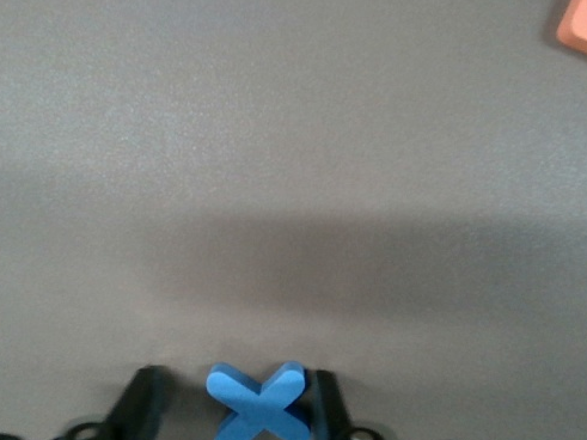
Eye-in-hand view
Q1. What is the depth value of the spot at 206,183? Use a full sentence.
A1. The distance from the camera to the spot at 206,183 is 0.149 metres.

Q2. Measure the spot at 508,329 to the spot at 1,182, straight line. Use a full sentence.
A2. The spot at 1,182 lies at a distance from the spot at 508,329 of about 0.173 metres.

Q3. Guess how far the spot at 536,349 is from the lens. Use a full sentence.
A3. The distance from the camera to the spot at 536,349 comes out to 0.154 metres.

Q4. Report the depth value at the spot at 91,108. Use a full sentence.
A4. In this image, the depth of the spot at 91,108 is roughly 0.146 metres.

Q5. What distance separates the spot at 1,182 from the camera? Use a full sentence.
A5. From the viewpoint of this photo, the spot at 1,182 is 0.147 metres away.

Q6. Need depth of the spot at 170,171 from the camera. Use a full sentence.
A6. The distance between the lens and the spot at 170,171 is 0.148 metres.

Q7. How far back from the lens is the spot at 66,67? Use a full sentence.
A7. The spot at 66,67 sits 0.145 metres from the camera.

